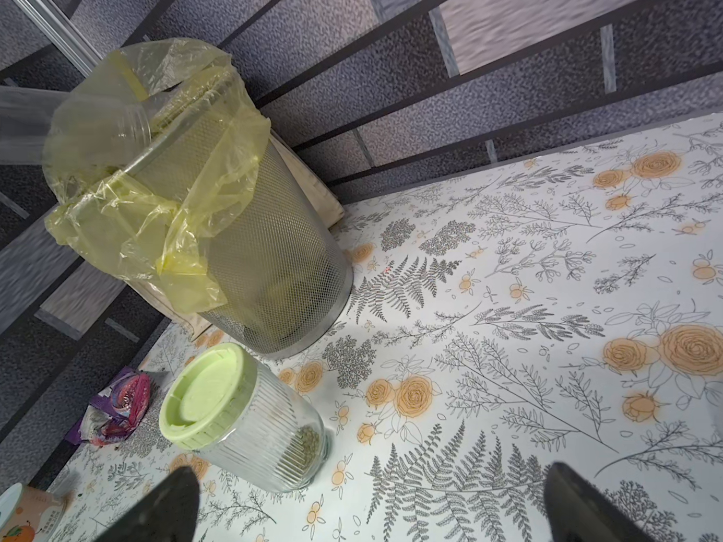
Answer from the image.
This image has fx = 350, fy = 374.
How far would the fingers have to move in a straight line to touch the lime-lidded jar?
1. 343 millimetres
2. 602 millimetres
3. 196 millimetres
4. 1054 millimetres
3
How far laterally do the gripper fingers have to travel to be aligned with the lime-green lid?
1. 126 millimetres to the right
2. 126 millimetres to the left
2
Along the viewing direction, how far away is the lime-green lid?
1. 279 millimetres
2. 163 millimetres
1
